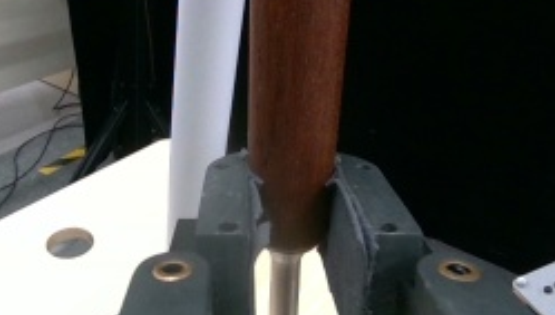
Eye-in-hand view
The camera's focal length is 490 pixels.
1. Find out if point x=462, y=90 is farther than 54 centimetres from the camera
Answer yes or no.
yes
2. Could you estimate how far the handle near x=302, y=63 is from the camera? Roughly is fine.
9 centimetres
3. distance from camera to point x=475, y=83? Roughly is fine.
119 centimetres
4. Who's farther from the camera here, point x=230, y=217 or point x=123, y=10?
point x=123, y=10
5. is point x=50, y=289 more distant from the lens than point x=157, y=311
Answer yes or no.
yes
6. Camera distance of point x=540, y=94? Roughly is fine.
114 centimetres
7. Estimate the real-world distance between point x=123, y=10 and the handle near x=302, y=63. Roughly is fine.
144 centimetres
